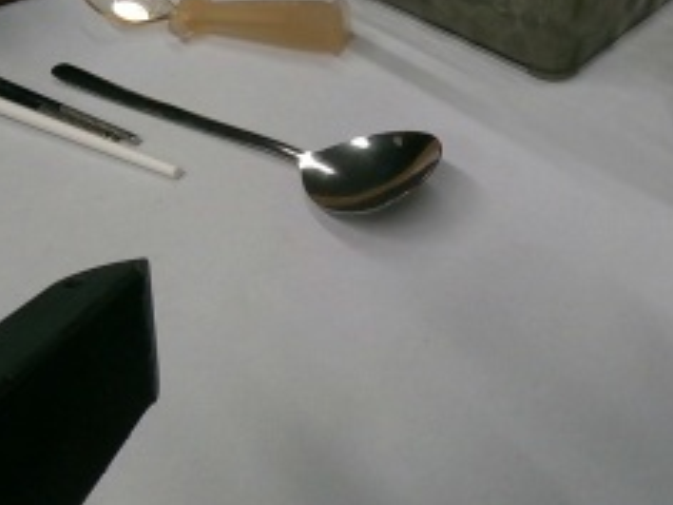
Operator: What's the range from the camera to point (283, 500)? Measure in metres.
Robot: 0.136
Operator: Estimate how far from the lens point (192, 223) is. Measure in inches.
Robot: 7.8
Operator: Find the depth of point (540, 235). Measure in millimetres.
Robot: 172
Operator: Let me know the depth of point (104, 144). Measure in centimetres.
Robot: 23.0
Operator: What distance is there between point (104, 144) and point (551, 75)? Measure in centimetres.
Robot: 16.3
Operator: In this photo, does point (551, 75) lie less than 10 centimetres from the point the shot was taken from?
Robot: nope
